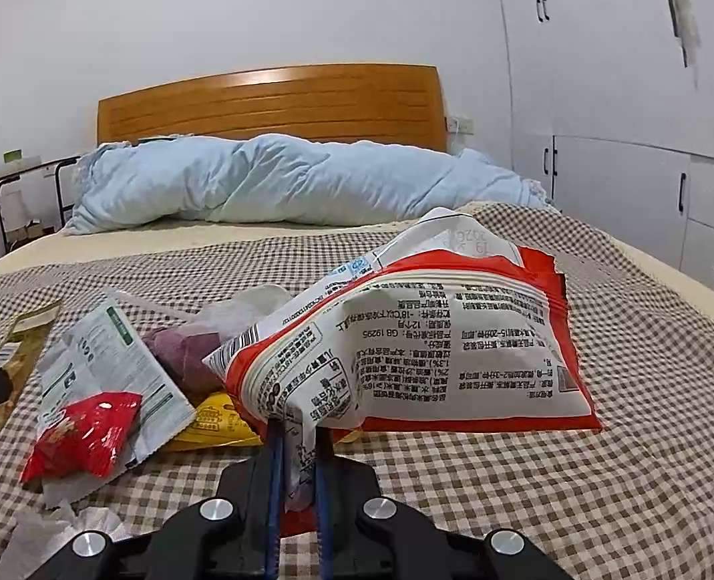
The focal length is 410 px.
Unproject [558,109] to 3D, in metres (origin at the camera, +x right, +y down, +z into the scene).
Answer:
(0.954, -0.840, 1.622)

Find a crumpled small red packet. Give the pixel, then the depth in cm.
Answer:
(88,437), 20.4 cm

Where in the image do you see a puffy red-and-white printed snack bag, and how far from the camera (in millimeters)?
[435,350], 103 millimeters

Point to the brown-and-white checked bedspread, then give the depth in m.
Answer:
(636, 450), 0.240 m

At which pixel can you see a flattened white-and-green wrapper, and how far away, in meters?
(115, 363), 0.270 meters

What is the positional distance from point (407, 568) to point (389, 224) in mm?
874

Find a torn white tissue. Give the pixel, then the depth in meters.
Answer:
[48, 540], 0.142 meters

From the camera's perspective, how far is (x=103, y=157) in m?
1.24

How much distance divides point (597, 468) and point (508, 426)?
0.20 metres

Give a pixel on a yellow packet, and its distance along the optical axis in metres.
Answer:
(215, 427), 0.244 metres

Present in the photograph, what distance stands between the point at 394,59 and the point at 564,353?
7.128 feet

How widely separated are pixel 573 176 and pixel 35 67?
2789mm

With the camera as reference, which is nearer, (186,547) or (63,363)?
(186,547)

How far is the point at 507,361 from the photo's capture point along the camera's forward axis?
10.3 centimetres

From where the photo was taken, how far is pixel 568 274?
23.57 inches

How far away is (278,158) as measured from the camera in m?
0.94

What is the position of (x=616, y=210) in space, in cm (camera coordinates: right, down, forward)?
(100.8, -31.9, 133.7)

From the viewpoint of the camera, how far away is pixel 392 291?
4.07 inches

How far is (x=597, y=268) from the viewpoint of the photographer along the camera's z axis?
0.63 metres

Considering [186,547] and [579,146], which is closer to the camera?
[186,547]

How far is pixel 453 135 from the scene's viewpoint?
205.2 cm

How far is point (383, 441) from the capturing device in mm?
272
